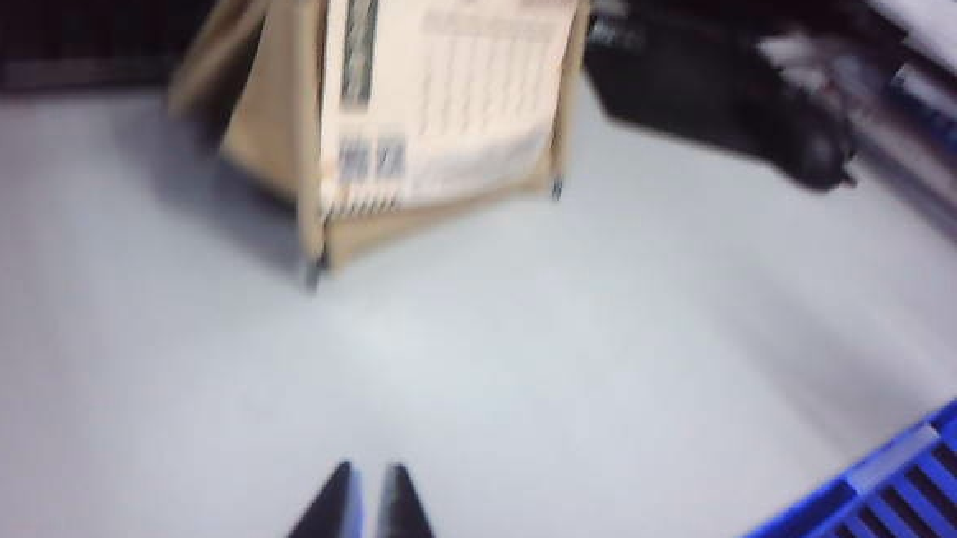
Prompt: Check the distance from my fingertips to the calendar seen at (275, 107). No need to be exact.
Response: 9 inches

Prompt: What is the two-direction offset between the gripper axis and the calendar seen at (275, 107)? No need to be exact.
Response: left: 3 inches, down: 2 inches

